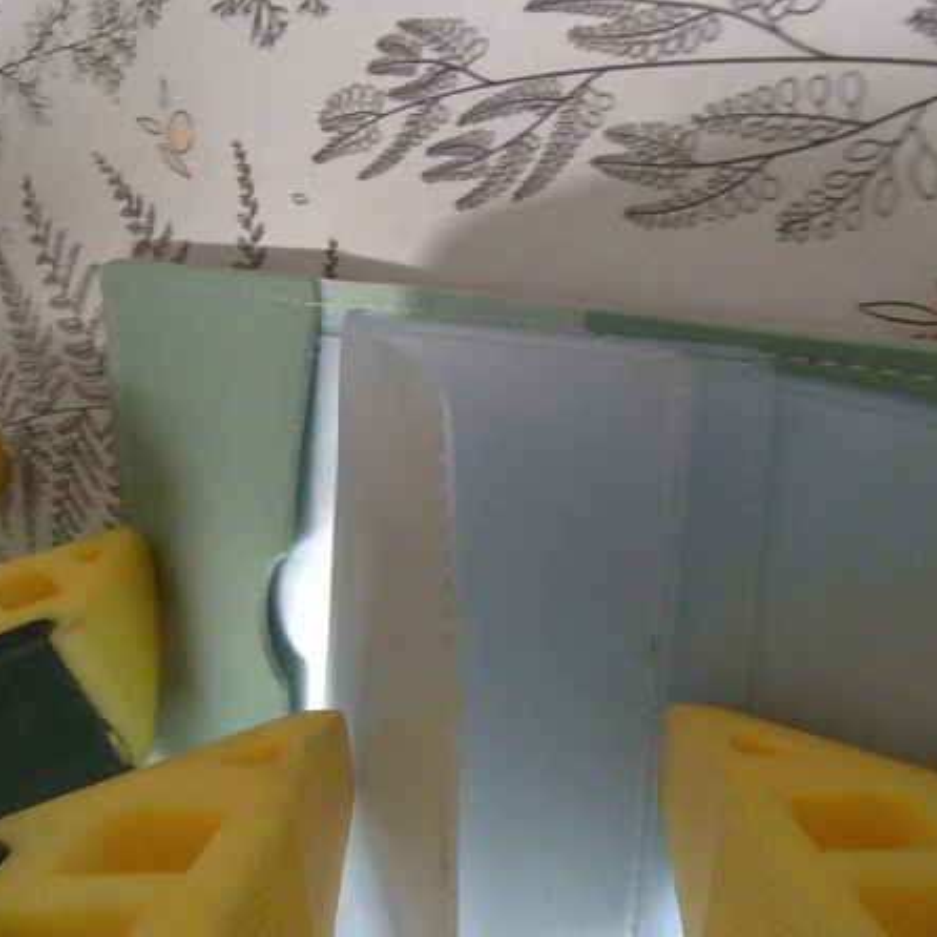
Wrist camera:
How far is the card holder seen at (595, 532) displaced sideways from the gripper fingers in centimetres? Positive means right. 1.0
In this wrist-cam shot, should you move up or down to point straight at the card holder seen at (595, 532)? up
